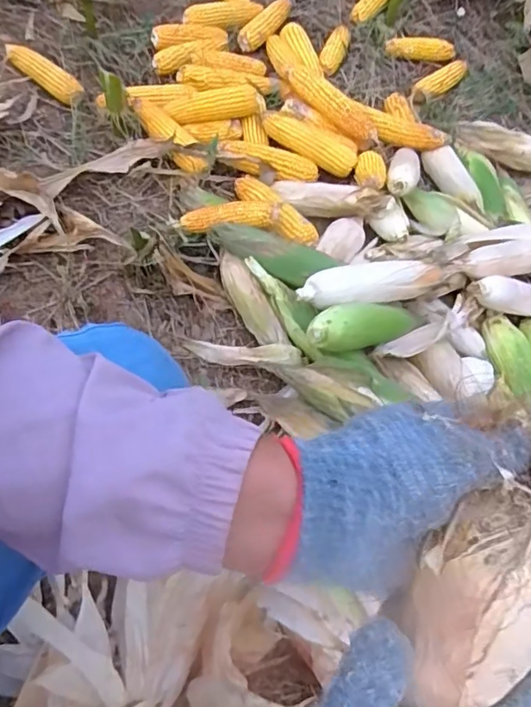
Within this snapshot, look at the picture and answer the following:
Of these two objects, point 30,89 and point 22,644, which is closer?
point 22,644

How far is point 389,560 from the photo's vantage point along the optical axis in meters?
0.263

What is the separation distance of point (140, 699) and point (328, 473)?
20.90 inches

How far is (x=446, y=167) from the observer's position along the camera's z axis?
1.219 metres

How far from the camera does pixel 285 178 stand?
1.084m

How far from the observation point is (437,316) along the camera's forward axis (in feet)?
3.210

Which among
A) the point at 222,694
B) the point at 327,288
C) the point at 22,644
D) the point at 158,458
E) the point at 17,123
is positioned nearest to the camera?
the point at 158,458

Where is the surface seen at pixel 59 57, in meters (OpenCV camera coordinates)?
(-0.470, -0.676, 1.202)

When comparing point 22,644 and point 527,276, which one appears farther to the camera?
point 527,276

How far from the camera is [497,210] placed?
1.209 meters

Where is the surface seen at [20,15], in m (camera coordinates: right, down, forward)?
(-0.605, -0.834, 1.292)

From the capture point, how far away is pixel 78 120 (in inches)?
43.48

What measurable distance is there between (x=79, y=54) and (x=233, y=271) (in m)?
0.696

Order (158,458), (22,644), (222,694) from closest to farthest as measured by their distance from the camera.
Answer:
(158,458)
(222,694)
(22,644)

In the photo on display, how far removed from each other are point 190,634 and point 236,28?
1277 millimetres

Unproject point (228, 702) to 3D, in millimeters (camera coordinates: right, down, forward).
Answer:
(-40, 358, 584)

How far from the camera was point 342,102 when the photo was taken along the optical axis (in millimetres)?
1199

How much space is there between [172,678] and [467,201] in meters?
1.033

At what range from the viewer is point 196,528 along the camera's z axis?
0.251m

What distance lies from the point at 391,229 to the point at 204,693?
2.628 ft

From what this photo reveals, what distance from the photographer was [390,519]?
0.250 meters

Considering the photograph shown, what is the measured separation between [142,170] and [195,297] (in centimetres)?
28.4

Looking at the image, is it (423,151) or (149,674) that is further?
(423,151)
